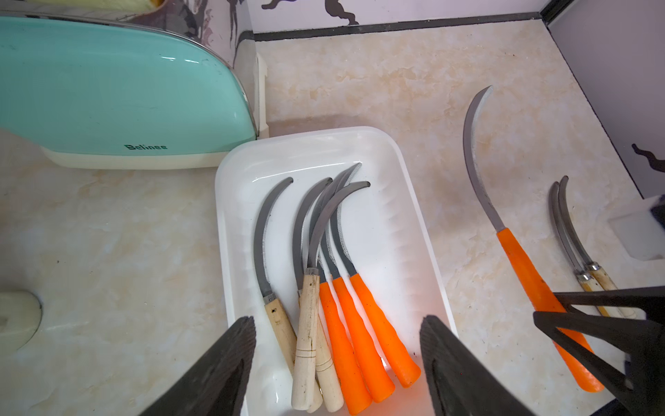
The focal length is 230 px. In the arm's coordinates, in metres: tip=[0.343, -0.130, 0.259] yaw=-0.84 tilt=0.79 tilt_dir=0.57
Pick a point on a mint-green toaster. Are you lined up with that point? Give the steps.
Mint-green toaster: at (108, 89)
Going straight down, the gripper lands at: (308, 295)
Gap right in the image ≈ -0.182 m
Gap up in the image ≈ 0.164 m
Image right, in the arm's axes = (cos(yaw), sin(yaw)) = (cos(-0.84), sin(-0.84)) = (0.667, -0.745)
Image up, in the arm's axes = (-sin(yaw), cos(yaw)) = (0.745, 0.667)
Move = gap right × image right + gap up × image up = -0.182 × (0.667, -0.745) + 0.164 × (0.745, 0.667) = (0.001, 0.245) m
Target = tip + move = (0.343, -0.130) + (0.001, 0.245) = (0.344, 0.115) m
Distance to move = √(0.001² + 0.245²) = 0.245 m
Lined up (within 0.02 m)? 0.245 ≥ 0.02, so no
